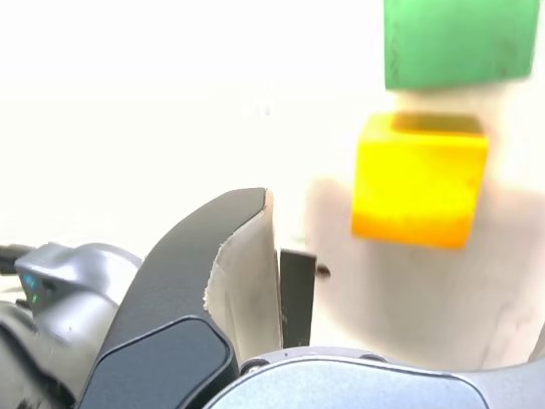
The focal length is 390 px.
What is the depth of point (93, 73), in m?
0.20
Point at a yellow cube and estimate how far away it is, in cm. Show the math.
Position in the image: (419, 177)
Edge pixels: (355, 173), (481, 184)
Size in pixels = √((481 − 355)² + (184 − 173)²) = 126 px
True size ≈ 4.0 cm
Depth = focal length × true size / size in pixels = 390 × 4.0 / 126 = 12.4 cm
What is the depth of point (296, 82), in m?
0.17
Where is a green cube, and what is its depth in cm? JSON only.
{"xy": [462, 35], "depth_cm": 10.8}
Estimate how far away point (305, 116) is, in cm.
17.4
